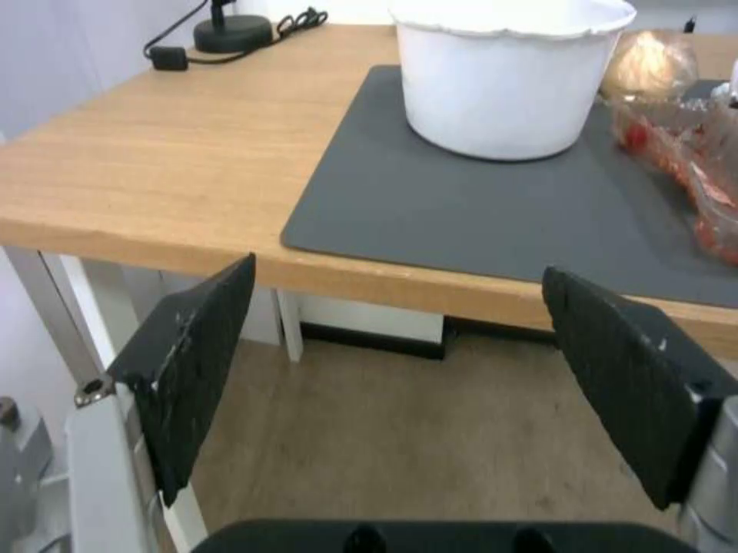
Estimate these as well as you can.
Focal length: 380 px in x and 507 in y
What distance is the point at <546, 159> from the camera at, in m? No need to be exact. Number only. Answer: 0.36
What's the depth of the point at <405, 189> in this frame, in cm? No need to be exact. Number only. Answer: 33
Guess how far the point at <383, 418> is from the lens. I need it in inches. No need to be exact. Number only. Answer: 43
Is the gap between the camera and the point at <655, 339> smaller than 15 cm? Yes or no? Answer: Yes
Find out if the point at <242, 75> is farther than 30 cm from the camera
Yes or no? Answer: Yes
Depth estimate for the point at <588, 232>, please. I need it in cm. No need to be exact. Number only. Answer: 28
